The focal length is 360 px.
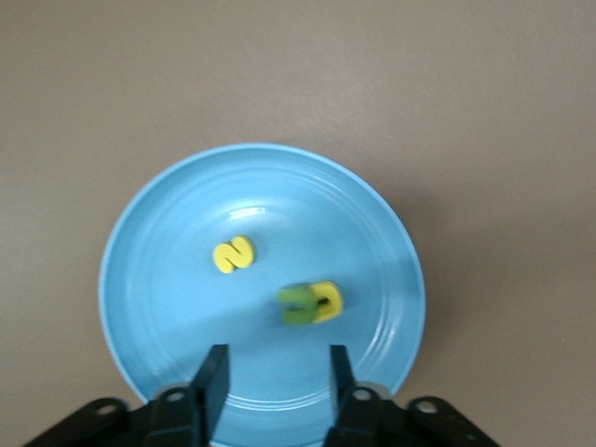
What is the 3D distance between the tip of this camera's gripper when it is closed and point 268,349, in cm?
8.1

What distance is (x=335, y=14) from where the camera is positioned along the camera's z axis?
0.703 ft

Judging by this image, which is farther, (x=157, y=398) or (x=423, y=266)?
(x=423, y=266)

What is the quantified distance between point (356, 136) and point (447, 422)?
0.548ft

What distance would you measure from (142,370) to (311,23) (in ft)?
0.798

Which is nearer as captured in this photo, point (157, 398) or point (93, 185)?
point (157, 398)

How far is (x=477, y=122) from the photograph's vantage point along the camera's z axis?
21.9cm

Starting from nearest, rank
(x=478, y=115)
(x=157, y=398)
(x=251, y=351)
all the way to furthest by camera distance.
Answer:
1. (x=157, y=398)
2. (x=478, y=115)
3. (x=251, y=351)

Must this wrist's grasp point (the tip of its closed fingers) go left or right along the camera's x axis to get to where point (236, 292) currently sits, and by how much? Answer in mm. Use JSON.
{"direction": "left", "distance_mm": 32}

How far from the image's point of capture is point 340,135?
22.5cm

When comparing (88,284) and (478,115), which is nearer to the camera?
(478,115)

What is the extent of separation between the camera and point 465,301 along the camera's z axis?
0.776ft

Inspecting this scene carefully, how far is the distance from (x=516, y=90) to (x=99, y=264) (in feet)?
0.953

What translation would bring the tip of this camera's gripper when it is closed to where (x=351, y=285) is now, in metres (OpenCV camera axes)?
(0.043, -0.025, 0.068)

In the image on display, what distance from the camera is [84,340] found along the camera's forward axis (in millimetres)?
255

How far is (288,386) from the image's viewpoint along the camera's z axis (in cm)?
24.4

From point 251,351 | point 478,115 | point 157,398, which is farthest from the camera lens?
point 251,351

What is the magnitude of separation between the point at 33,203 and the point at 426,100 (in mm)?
266

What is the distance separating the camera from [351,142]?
0.225m

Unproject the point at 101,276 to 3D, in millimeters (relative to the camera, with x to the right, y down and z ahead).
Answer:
(-121, 29, 216)

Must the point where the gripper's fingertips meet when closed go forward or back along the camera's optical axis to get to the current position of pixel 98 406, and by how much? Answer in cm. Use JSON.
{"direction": "back", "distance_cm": 5.7}

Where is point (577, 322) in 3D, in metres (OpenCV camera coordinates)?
(0.182, 0.063, 0.235)

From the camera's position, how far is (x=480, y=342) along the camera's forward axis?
9.46 inches

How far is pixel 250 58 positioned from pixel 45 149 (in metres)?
0.148

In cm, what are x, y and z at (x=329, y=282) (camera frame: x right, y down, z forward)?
(1.8, 3.5, 23.1)

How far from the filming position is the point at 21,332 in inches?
10.10

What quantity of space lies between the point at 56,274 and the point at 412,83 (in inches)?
10.54
